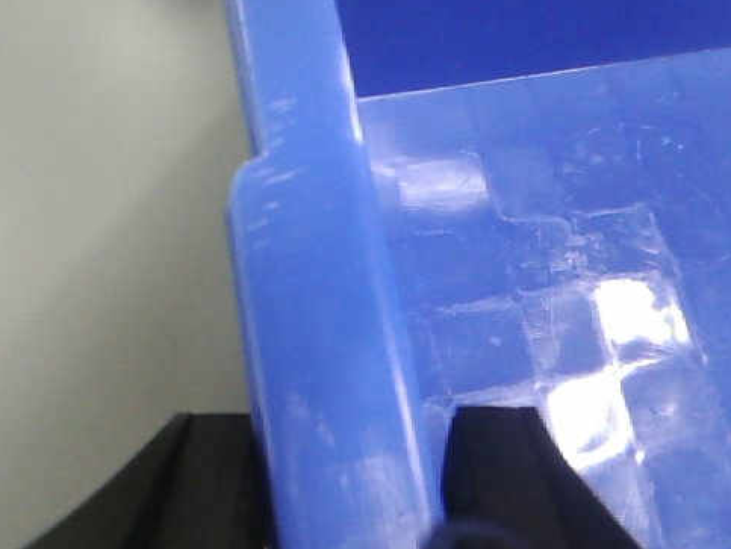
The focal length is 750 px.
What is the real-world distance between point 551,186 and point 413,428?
8.68 inches

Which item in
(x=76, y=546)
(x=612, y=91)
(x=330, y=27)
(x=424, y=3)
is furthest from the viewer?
(x=612, y=91)

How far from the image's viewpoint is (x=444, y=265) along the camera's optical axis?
0.281 m

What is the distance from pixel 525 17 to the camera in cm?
26.1

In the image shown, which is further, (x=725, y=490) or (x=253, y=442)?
(x=725, y=490)

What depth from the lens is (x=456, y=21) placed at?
0.254 m

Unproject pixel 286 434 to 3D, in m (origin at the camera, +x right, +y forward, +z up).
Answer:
(-0.009, 0.089, -0.019)

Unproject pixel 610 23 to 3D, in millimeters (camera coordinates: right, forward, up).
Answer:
(91, 278, 94)

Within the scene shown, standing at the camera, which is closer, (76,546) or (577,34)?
(76,546)

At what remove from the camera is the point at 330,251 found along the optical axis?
9.5cm

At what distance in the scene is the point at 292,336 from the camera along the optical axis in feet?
0.302

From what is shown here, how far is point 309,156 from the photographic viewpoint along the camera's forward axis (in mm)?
99

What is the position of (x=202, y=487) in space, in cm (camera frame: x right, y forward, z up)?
(-1.9, 8.7, -2.5)

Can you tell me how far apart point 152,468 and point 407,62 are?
0.217m

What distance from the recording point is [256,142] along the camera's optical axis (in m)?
0.101

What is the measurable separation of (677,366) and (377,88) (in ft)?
0.501

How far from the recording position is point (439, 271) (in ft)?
0.920

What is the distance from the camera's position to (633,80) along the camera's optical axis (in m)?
0.309

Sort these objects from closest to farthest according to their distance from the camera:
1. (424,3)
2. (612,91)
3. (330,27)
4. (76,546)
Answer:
(76,546) < (330,27) < (424,3) < (612,91)

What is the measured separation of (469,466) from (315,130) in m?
0.048

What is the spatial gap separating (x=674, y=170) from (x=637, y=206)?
0.023 meters

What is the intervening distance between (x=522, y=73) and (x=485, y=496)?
0.246 metres

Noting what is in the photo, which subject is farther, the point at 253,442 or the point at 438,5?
the point at 438,5
